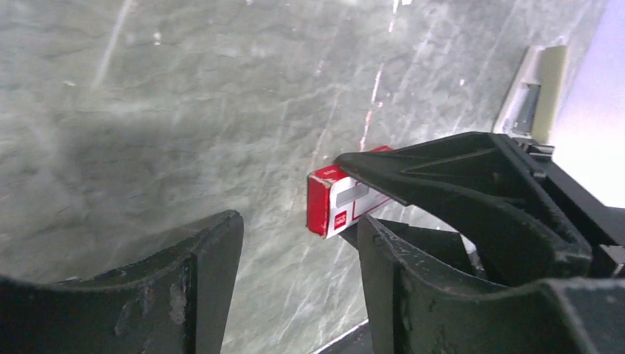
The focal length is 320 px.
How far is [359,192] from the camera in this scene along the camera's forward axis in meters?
0.189

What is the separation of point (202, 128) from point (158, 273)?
0.220 feet

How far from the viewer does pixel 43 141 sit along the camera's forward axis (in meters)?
0.093

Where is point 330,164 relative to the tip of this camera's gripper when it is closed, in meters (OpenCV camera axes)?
(0.017, -0.026, 0.037)

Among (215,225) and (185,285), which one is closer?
(185,285)

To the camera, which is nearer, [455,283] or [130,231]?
[455,283]

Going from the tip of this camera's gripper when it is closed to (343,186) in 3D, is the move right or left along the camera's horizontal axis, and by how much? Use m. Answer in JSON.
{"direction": "right", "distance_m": 0.024}

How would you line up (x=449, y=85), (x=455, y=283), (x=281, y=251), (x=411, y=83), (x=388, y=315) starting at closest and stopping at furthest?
(x=455, y=283) < (x=388, y=315) < (x=281, y=251) < (x=411, y=83) < (x=449, y=85)

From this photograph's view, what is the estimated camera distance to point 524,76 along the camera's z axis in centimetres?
34.4

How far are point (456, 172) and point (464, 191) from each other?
0.032 meters

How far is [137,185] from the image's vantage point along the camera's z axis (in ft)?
0.380

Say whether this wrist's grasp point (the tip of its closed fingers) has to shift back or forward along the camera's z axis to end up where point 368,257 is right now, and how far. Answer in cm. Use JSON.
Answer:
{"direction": "back", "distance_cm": 2.9}

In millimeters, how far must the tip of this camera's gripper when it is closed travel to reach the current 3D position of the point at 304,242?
51

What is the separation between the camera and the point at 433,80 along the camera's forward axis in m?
0.233

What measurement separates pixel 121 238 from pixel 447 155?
0.515 feet

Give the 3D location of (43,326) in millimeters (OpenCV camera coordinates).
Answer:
(-37, 20, 43)

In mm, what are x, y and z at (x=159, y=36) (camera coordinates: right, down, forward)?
(-50, -47, 104)

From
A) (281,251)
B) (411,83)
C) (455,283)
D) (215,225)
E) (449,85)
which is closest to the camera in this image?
(455,283)

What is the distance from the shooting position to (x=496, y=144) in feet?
0.496

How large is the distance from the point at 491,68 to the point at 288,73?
245 millimetres

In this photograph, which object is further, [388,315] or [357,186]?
[357,186]

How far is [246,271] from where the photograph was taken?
170mm

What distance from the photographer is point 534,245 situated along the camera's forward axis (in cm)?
9.3

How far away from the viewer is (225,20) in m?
0.117

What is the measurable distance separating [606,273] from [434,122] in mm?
183

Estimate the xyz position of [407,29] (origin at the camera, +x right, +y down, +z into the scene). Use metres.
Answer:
(0.059, -0.091, 0.192)

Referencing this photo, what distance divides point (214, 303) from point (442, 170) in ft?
0.387
